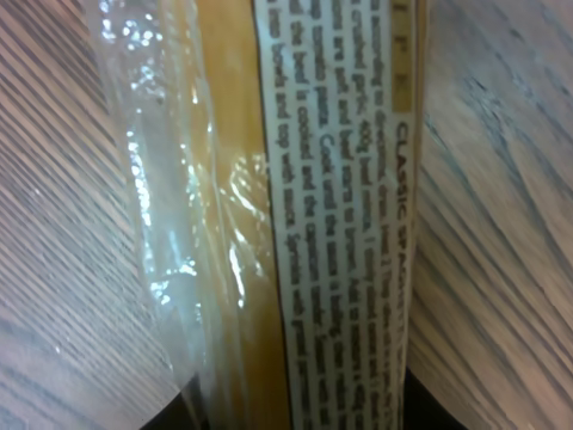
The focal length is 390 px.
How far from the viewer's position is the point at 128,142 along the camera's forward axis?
0.12m

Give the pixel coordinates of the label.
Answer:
(338, 204)

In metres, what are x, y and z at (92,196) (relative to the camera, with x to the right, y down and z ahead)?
(-0.059, -0.006, 0.123)

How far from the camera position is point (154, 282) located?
0.13 meters

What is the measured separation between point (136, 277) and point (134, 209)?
0.077ft

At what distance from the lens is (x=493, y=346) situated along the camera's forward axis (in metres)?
0.12

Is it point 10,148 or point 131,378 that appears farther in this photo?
point 131,378

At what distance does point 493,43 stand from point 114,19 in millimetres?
97

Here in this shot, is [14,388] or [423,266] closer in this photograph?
[423,266]

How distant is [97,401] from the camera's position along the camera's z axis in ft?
0.49

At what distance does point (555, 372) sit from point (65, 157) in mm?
165

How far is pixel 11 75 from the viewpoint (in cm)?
11.5

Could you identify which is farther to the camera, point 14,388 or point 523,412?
point 14,388

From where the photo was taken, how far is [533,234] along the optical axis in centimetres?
10.3

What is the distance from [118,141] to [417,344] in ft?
0.36

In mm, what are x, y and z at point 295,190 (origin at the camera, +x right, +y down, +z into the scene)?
(2, -4, 66)

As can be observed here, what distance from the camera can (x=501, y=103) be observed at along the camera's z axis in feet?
0.31

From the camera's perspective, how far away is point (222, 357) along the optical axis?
0.238 ft
